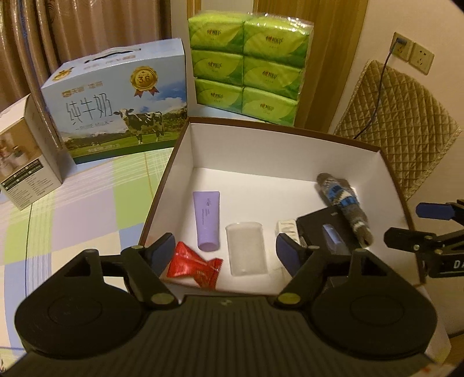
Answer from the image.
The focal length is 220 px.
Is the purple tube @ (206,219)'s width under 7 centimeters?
yes
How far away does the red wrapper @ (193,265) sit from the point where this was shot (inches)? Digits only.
10.4
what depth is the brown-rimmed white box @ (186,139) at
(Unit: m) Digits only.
0.323
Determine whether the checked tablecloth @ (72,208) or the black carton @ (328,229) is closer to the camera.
black carton
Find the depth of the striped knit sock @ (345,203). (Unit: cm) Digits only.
30.3
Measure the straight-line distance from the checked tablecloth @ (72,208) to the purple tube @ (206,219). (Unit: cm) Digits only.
26.3
